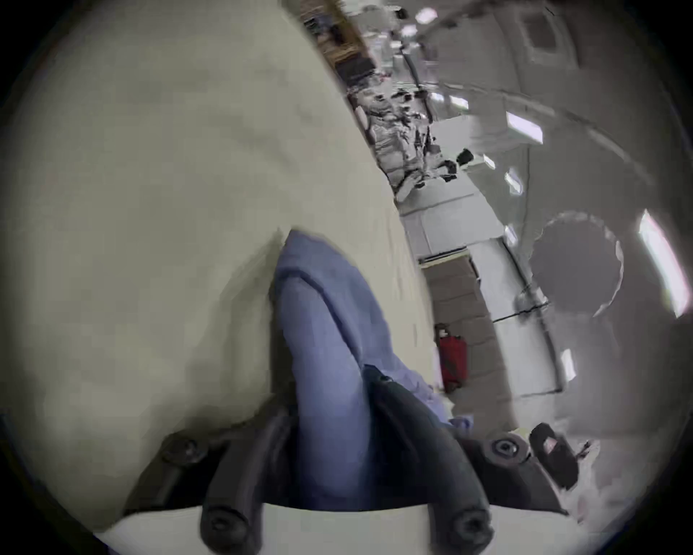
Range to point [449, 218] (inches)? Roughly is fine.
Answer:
Approximately 114 in
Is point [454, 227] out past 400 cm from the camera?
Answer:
Nope
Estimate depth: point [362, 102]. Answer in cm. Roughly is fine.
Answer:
Approximately 260 cm
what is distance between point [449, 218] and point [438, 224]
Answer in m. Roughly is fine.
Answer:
Approximately 0.21 m
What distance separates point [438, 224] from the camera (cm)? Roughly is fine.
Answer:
Approximately 295 cm
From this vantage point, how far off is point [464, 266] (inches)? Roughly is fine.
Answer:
Approximately 48 in
